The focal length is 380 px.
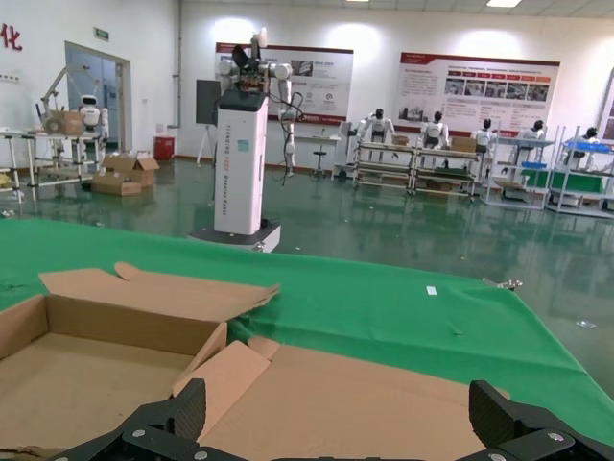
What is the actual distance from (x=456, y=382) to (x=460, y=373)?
3.5cm

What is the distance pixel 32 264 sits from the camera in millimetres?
686

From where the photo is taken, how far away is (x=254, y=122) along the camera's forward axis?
7.997ft

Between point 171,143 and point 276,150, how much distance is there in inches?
80.08

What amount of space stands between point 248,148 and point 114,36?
189.06 inches

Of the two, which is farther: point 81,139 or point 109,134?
point 109,134

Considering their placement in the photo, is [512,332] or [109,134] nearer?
[512,332]

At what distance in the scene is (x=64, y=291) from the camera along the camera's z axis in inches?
19.85

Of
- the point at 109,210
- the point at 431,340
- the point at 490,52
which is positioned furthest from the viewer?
the point at 490,52

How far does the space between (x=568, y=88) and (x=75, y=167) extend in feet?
24.680

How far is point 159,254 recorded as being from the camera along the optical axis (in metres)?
0.797

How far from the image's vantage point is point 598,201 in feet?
18.405

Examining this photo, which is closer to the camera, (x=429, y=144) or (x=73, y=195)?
(x=73, y=195)

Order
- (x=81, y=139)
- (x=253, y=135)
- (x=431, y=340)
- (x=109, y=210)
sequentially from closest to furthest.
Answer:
1. (x=431, y=340)
2. (x=253, y=135)
3. (x=109, y=210)
4. (x=81, y=139)

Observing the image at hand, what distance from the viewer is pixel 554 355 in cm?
52.9

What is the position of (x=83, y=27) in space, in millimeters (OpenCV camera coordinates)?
(-3178, -2897, 5244)

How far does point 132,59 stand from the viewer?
6.063 metres

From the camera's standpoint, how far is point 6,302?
549 millimetres

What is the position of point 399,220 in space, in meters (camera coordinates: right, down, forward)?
(1.096, -0.149, 4.562)

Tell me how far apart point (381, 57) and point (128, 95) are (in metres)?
4.271

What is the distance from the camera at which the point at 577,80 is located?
5.935 m

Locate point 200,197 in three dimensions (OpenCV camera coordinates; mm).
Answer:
(-1417, -459, 4887)

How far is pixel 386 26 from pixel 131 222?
5.119m
